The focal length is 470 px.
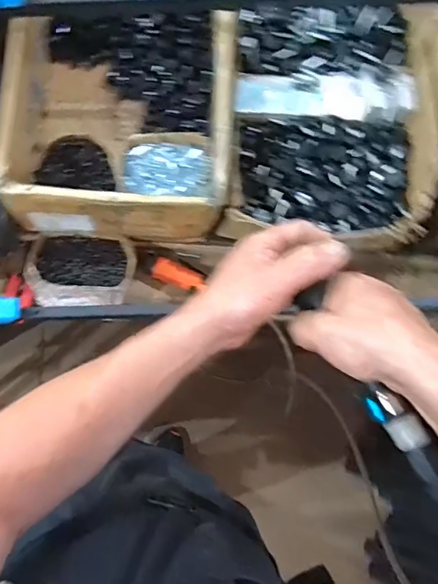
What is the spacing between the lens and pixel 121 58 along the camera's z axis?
85.9 cm

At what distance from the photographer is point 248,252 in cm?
43.6

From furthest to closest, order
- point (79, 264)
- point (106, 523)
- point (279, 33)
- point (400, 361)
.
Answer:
point (279, 33) > point (79, 264) > point (106, 523) > point (400, 361)

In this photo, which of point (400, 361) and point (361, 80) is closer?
point (400, 361)

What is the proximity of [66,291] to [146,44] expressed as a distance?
1.609 ft

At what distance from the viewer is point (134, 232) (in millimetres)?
779

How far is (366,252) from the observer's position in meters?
0.885

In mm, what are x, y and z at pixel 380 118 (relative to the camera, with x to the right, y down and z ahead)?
(260, -292, 842)

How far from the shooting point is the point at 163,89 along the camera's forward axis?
88.6 centimetres

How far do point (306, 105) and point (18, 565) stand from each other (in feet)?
2.630

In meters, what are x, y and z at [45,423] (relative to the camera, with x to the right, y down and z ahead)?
(-0.142, 0.106, 0.365)

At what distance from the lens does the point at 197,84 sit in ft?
2.901

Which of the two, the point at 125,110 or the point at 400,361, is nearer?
the point at 400,361

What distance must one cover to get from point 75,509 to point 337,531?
1.179 metres

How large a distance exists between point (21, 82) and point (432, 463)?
0.718 m

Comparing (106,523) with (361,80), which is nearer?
(106,523)

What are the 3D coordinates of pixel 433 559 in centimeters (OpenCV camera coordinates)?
(57.7, 74.0, 143.8)

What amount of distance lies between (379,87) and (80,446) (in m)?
0.778

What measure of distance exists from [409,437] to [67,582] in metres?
0.281

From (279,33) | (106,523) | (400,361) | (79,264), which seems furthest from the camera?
(279,33)

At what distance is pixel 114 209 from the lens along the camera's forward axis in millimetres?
709

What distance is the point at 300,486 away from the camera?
56.85 inches

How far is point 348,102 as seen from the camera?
0.861m
